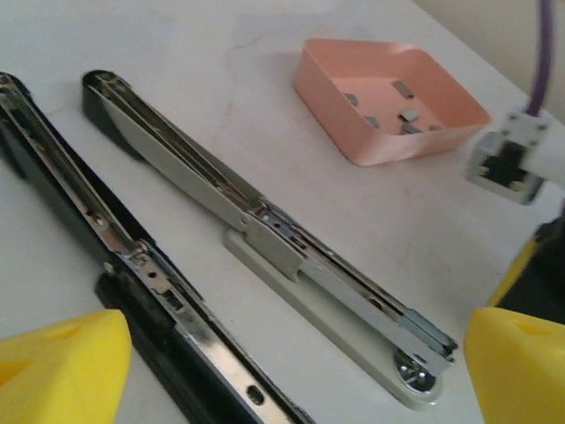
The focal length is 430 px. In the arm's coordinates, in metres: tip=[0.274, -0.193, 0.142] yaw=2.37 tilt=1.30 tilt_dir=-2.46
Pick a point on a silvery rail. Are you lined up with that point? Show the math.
Silvery rail: pixel (268, 227)
Spot straight below the gripper: below the image
Gap right in the image ≈ 0.023 m
Gap up in the image ≈ 0.111 m
Image right, in the arm's axes = (cos(yaw), sin(yaw)) = (cos(2.37), sin(2.37)) = (-0.717, 0.697)
Image up, in the arm's axes = (-sin(yaw), cos(yaw)) = (-0.697, -0.717)
Move = gap right × image right + gap up × image up = 0.023 × (-0.717, 0.697) + 0.111 × (-0.697, -0.717) = (-0.094, -0.064) m
Goal = tip + move = (0.274, -0.193) + (-0.094, -0.064) = (0.180, -0.257) m
Distance to move = √((-0.094)² + (-0.064)²) = 0.114 m
Lined up (within 0.02 m)? 0.114 ≥ 0.02, so no
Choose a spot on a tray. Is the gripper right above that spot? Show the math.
Tray: pixel (322, 114)
Spot straight below the gripper: below the image
Gap right in the image ≈ 0.072 m
Gap up in the image ≈ 0.264 m
Image right, in the arm's axes = (cos(yaw), sin(yaw)) = (cos(2.37), sin(2.37)) = (-0.717, 0.697)
Image up, in the arm's axes = (-sin(yaw), cos(yaw)) = (-0.697, -0.717)
Move = gap right × image right + gap up × image up = 0.072 × (-0.717, 0.697) + 0.264 × (-0.697, -0.717) = (-0.236, -0.139) m
Goal = tip + move = (0.274, -0.193) + (-0.236, -0.139) = (0.038, -0.332) m
Distance to move = √((-0.236)² + (-0.139)²) = 0.274 m
Lined up (within 0.02 m)? 0.274 ≥ 0.02, so no
